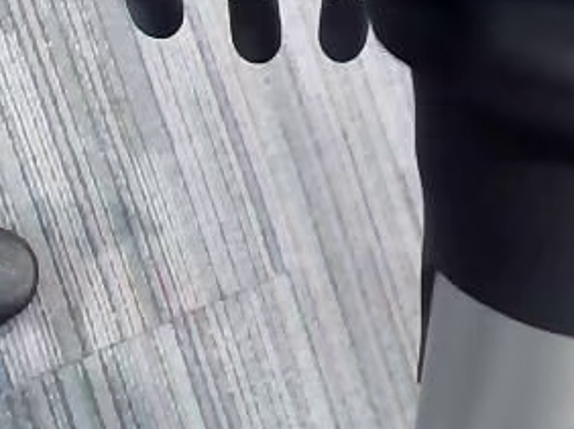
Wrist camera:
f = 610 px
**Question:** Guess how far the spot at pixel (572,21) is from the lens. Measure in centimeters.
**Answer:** 5 cm.

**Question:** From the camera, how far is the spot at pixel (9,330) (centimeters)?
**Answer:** It's about 38 cm away.

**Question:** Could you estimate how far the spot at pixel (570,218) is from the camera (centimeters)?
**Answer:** It's 6 cm away.

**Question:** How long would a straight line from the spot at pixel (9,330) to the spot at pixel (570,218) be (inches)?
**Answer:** approx 15 in

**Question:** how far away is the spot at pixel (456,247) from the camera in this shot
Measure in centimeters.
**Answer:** Estimated at 7 cm.

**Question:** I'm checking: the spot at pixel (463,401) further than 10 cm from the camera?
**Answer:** No.

